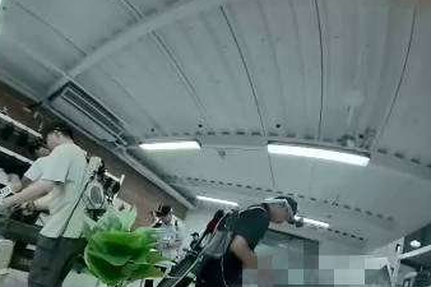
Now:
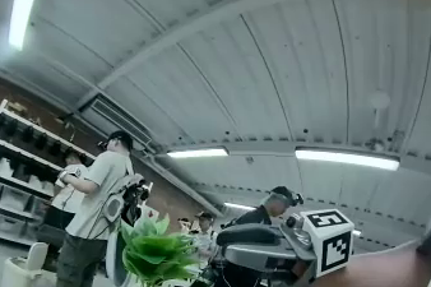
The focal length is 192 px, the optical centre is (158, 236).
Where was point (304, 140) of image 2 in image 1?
[276, 135]
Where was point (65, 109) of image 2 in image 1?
[34, 97]
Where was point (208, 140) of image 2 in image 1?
[181, 133]
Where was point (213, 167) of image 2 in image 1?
[185, 160]
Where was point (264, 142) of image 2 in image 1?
[237, 136]
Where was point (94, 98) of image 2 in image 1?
[65, 87]
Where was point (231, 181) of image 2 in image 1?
[203, 174]
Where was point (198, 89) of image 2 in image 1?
[172, 81]
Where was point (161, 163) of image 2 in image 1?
[133, 155]
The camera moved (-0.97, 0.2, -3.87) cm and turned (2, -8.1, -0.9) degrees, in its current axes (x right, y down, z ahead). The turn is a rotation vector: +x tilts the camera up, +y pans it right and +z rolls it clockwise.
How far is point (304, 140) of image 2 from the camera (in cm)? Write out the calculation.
In image 1: (276, 135)
Lens distortion: too large to triangulate
Estimated depth ~ 206.1 cm
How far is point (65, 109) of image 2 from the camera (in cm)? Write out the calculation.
In image 1: (34, 97)
Lens distortion: too large to triangulate
Estimated depth ~ 296.4 cm
